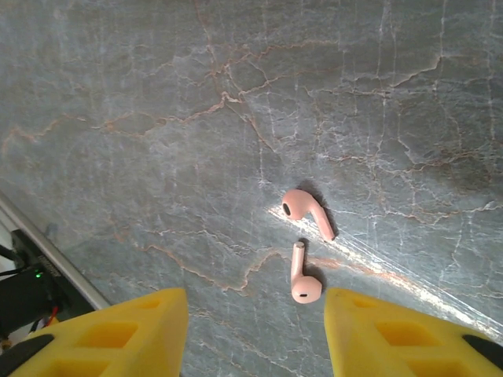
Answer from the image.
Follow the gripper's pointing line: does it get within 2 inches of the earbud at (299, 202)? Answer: yes
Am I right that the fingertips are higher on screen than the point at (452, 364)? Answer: Yes.
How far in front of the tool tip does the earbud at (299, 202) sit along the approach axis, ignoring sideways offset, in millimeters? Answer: Roughly 64 millimeters ahead of the tips.
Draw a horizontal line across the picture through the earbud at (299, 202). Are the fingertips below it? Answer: Yes.
